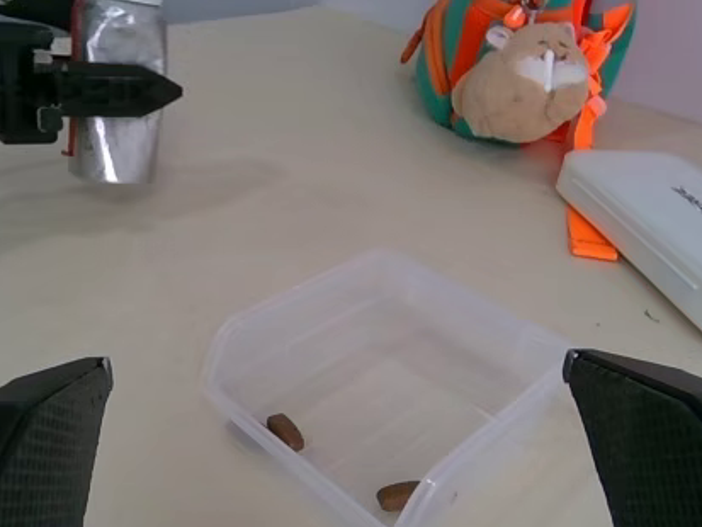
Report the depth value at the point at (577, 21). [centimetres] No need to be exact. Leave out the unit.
49
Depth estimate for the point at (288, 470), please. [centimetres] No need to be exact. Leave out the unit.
23
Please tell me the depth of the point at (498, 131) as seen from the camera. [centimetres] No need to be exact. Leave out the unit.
47
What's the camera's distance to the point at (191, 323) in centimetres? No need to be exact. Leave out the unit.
30
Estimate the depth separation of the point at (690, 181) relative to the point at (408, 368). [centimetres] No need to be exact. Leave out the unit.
13
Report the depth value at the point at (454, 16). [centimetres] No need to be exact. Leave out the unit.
51
